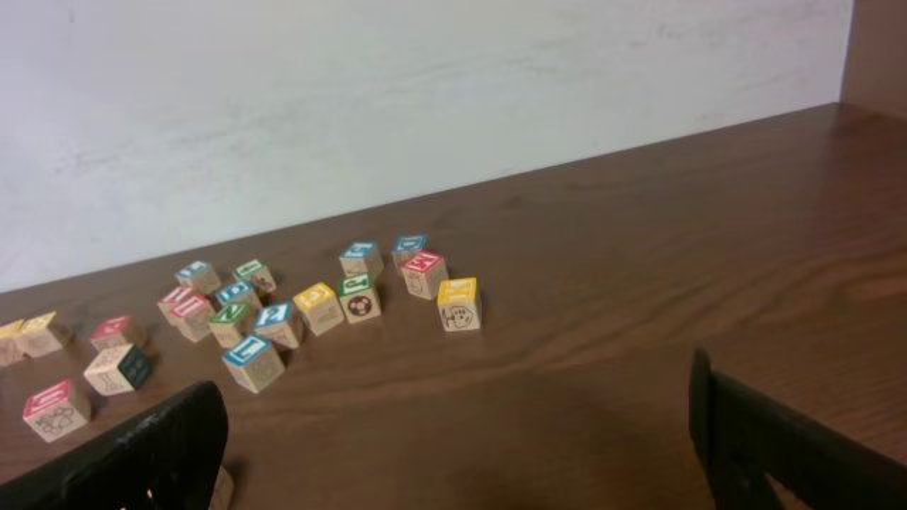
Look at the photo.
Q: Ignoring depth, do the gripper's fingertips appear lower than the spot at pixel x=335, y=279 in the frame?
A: yes
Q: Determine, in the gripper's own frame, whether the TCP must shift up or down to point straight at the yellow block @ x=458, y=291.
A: down
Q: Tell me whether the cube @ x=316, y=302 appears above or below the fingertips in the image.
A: above
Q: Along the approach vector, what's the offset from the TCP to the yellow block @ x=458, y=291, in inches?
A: 9.8
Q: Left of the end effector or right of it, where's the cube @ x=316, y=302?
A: left
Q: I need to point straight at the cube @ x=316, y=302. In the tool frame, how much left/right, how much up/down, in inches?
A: 4.6 to the left, 5.2 down
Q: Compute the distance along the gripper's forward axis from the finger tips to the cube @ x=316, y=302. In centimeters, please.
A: 27.0
